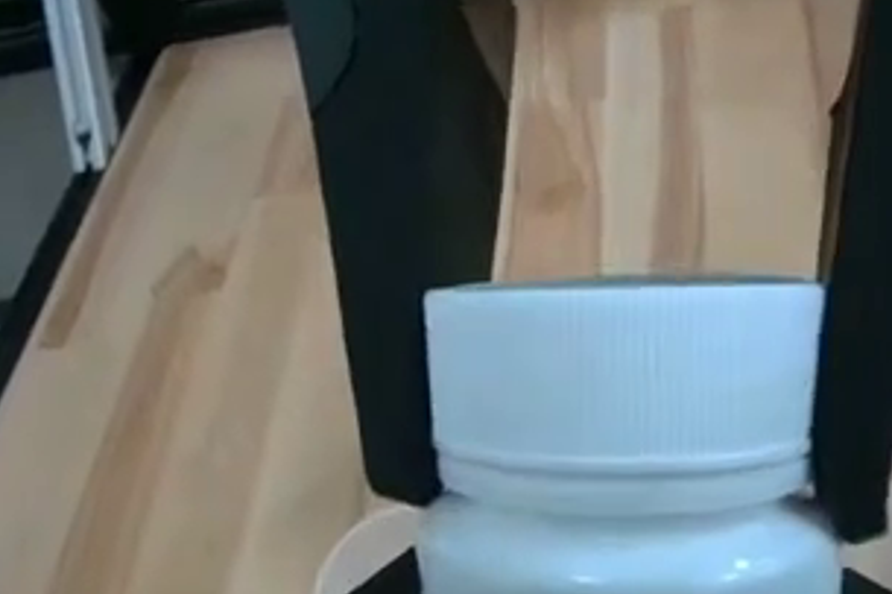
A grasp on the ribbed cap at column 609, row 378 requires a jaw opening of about 1.4 cm.
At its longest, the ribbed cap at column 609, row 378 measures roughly 3.1 cm.
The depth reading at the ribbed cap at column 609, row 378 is 7.0 cm.
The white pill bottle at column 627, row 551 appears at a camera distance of 7.1 cm.
